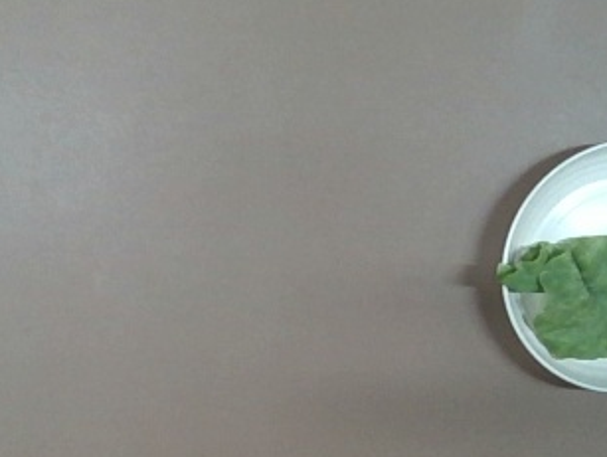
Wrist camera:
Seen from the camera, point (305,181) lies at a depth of 0.62 m.
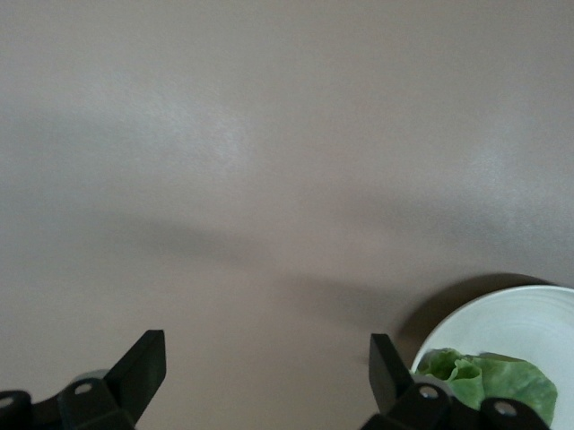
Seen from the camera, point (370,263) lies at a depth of 0.30 m.
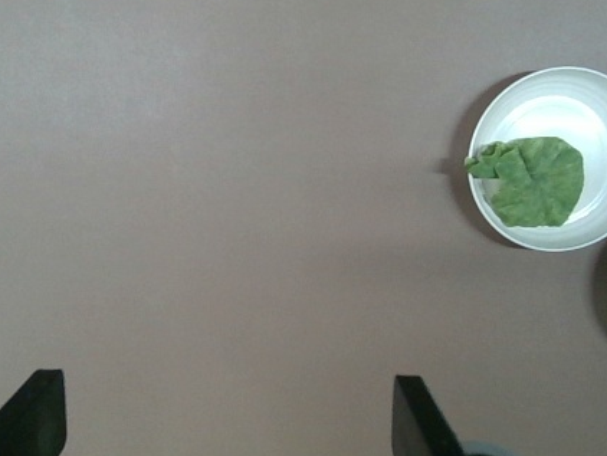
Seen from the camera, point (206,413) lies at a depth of 0.67 m.
